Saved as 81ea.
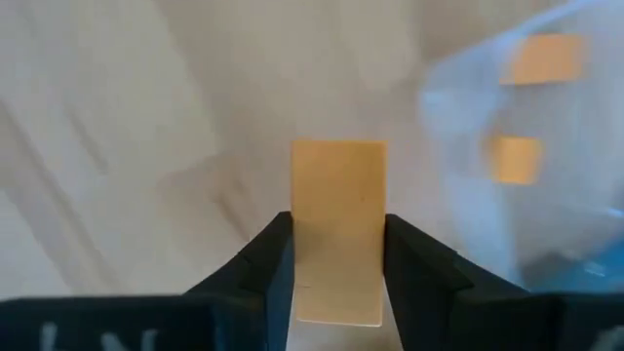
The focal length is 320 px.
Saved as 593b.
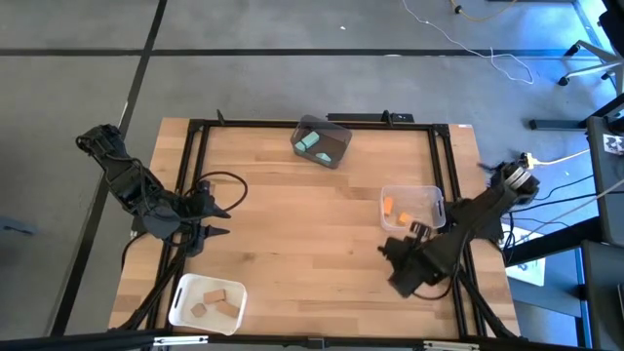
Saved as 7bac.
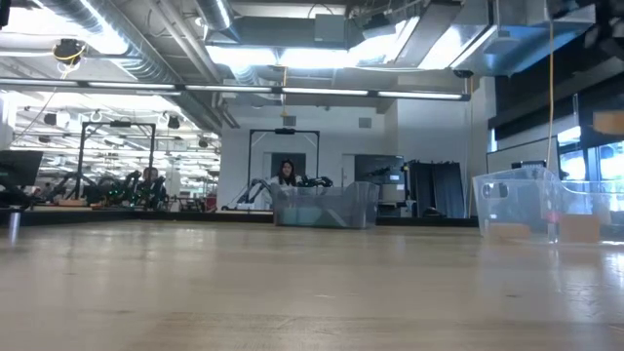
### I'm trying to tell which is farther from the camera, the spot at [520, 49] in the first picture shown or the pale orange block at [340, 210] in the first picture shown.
The spot at [520, 49] in the first picture shown

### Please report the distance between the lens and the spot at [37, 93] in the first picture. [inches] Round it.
About 7 in

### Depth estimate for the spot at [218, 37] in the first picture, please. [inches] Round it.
About 7 in

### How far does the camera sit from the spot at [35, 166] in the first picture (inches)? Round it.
About 7 in

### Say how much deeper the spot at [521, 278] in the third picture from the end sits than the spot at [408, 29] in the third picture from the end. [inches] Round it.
About 2 in

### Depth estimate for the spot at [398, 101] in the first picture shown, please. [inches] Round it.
About 8 in

